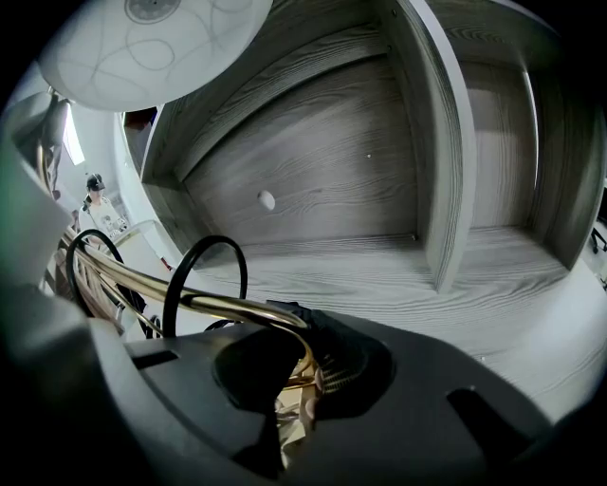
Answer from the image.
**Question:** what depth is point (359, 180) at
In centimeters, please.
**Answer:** Approximately 20.8 cm

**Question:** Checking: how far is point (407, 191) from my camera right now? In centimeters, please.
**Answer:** Approximately 18.5 cm

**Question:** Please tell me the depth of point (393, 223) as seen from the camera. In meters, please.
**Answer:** Approximately 0.221 m

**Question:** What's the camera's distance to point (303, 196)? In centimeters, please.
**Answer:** Approximately 26.6 cm

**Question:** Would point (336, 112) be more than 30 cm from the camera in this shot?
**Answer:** No

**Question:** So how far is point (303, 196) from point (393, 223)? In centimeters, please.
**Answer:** Approximately 16.9 cm

